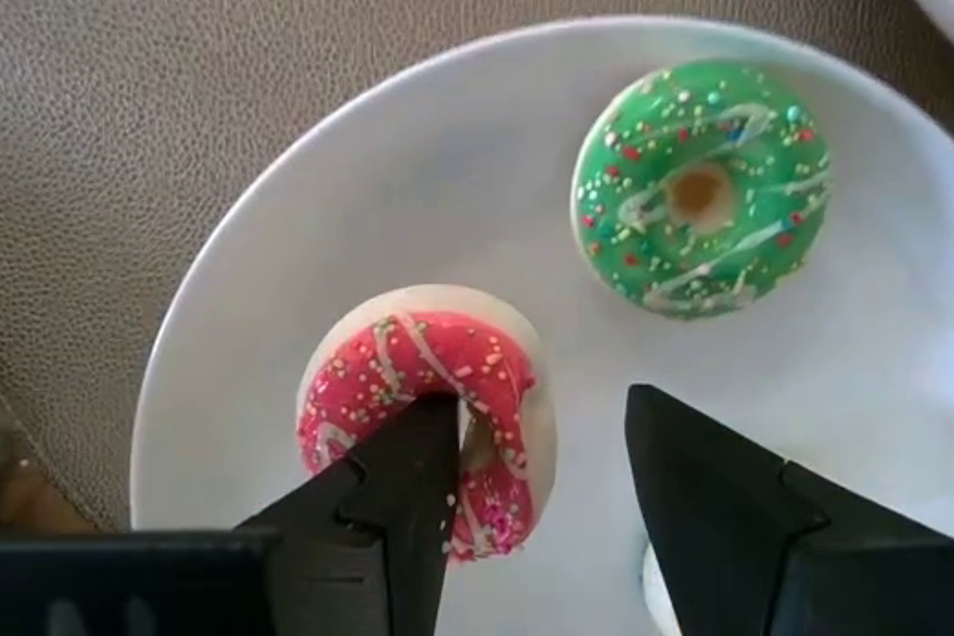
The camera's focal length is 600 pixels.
- The mini green donut at (702, 175): how wide in metres? A rough figure will do. Just the number.
= 0.05
- Who's closer to the camera, the small red sprinkled donut at (433, 339) or the white plate at (885, 369)?
= small red sprinkled donut
- Can you tell how far the mini green donut at (702, 175) is from the camera in metres? A rough figure will do. Just the number.
= 0.11
